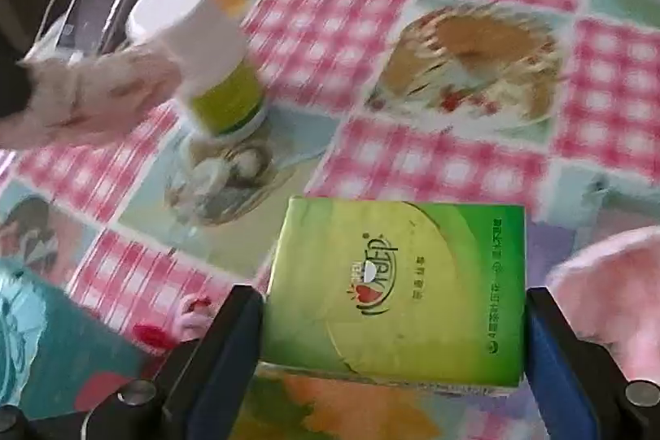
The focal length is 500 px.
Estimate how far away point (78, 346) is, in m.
0.165
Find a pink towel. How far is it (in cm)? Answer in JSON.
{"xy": [649, 292], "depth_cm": 16.4}
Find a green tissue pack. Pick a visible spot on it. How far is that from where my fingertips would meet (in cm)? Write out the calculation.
Where the fingertips would meet: at (388, 300), depth ≈ 12.9 cm
Green tissue pack: at (382, 292), depth ≈ 11.6 cm
Ahead = object depth - fingertip depth = 11.6 - 12.9 = -1.3 cm
Right of the fingertips ≈ -0.2 cm
Down from the fingertips ≈ -0.6 cm
Distance = √(ahead² + right² + down²) = √((-1.3)² + (-0.2)² + (-0.6)²) = 1.4 cm
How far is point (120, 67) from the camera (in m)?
0.151
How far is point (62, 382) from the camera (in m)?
0.154
